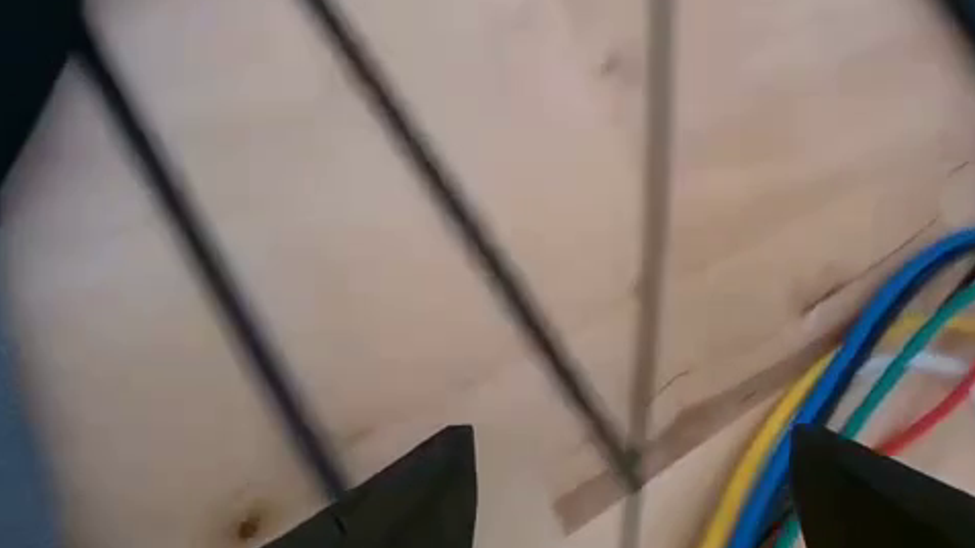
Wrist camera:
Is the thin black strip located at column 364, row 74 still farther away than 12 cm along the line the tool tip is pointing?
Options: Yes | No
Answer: No
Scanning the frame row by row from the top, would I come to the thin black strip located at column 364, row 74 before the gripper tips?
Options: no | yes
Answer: yes
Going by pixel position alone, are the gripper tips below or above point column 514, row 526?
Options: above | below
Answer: above
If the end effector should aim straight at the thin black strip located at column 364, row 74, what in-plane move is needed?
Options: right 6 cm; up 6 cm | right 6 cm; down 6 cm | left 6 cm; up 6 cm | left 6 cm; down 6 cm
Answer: left 6 cm; up 6 cm
